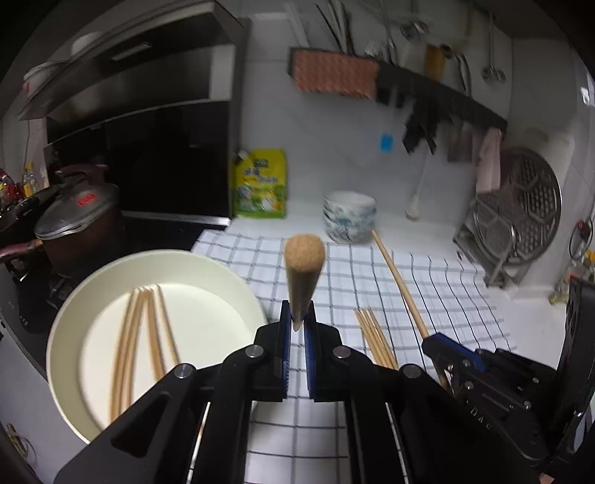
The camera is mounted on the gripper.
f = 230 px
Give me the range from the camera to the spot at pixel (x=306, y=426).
Roughly 7.8 in from the viewpoint.
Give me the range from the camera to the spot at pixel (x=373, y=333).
Roughly 12.4 in from the viewpoint.
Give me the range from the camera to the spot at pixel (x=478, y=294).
Roughly 15.8 in from the viewpoint.
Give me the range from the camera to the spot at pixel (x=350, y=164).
Roughly 20.8 in from the viewpoint.
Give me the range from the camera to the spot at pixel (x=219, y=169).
Roughly 18.6 in from the viewpoint.
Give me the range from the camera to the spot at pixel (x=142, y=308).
Roughly 10.6 in from the viewpoint.
